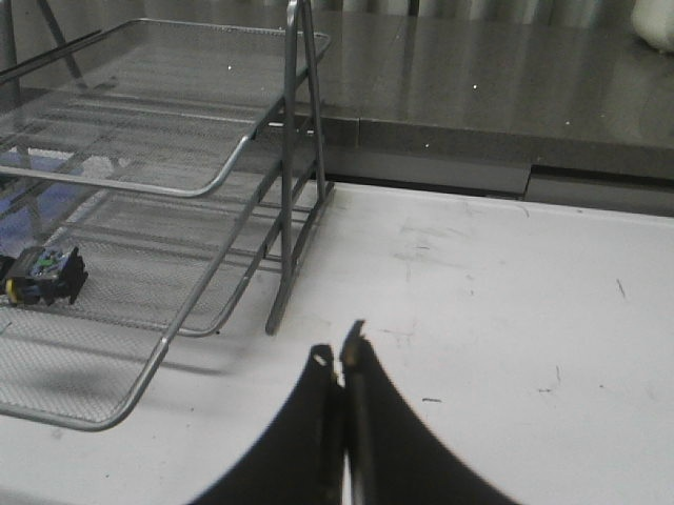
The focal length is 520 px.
> Tell me which of point <499, 259> and point <554, 378> is more distant from the lens.
Point <499, 259>
> camera distance: point <43, 282> less than point <554, 385>? Answer yes or no.
Yes
> Now determine: point <221, 321> or point <236, 63>, which is farther from the camera?
Point <236, 63>
